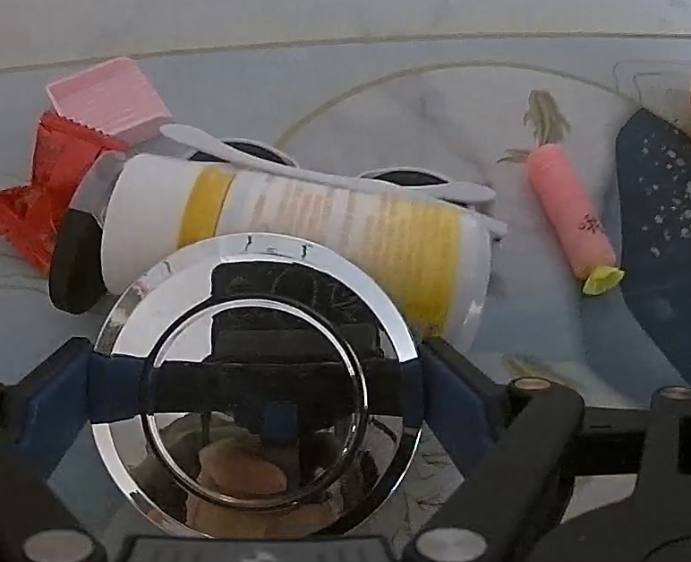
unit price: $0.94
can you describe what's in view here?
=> a gripper with dark blue and black jaws is holding a round, shiny chrome object up close to the camera. behind it, a white and yellow bottle lies on its side near a pair of white-framed sunglasses, with a red wrapper and a pink box on the left and a pink carrot-shaped item on the right. everything sits on a pale surface with a marble-like pattern.
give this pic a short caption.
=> a gripper holds a shiny round object over a cluttered marble-patterned surface.
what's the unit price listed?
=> the unit price is $0.94.
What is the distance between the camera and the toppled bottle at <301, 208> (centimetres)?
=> 17.9 centimetres
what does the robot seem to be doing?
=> gripping a round shiny object
